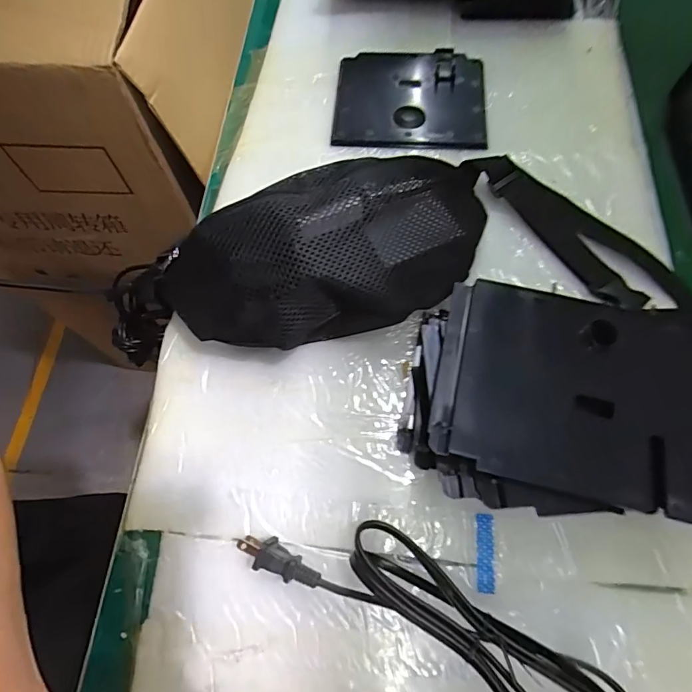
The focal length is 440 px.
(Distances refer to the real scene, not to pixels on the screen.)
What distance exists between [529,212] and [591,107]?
0.157 m

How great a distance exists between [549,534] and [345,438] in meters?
0.156

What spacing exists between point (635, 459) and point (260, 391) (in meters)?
0.258

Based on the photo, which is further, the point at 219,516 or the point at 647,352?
the point at 219,516

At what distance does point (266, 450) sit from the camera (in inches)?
13.27

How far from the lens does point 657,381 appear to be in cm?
26.5

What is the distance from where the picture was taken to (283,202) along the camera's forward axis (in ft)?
1.008

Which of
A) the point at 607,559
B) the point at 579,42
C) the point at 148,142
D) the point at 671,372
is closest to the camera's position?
the point at 671,372

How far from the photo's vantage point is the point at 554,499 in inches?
9.91

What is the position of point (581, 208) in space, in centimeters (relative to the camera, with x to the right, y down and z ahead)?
(21.5, -12.6, 40.3)

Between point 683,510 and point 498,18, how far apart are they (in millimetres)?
546

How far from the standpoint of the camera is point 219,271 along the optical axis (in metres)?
0.316

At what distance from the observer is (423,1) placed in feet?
1.706

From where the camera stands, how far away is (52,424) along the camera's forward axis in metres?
1.099

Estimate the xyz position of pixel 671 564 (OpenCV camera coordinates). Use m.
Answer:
(0.218, 0.146, 0.295)

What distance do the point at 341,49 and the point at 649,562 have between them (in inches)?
22.32

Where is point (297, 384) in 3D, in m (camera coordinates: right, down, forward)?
(-0.039, 0.031, 0.355)

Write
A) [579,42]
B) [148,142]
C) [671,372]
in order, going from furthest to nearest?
1. [579,42]
2. [148,142]
3. [671,372]

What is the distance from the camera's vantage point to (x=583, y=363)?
0.272 meters

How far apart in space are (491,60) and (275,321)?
39.9 cm

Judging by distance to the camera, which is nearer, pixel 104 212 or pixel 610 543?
pixel 610 543

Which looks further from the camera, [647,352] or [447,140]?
[447,140]

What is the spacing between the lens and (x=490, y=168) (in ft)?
1.349
